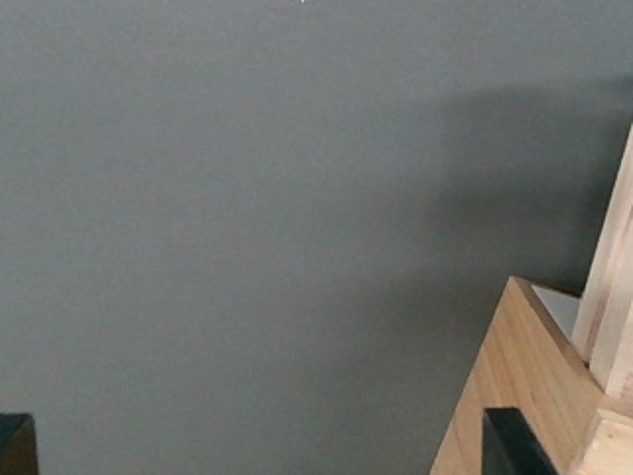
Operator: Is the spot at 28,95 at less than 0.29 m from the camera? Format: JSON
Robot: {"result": false}
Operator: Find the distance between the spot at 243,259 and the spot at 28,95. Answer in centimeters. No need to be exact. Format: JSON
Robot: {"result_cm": 20}
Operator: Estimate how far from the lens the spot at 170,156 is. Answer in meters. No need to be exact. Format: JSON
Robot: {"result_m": 0.56}
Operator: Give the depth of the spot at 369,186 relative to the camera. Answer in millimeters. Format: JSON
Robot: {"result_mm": 561}
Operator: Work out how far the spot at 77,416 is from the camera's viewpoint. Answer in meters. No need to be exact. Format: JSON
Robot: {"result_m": 0.63}
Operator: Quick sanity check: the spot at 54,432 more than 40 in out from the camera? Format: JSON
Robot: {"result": false}
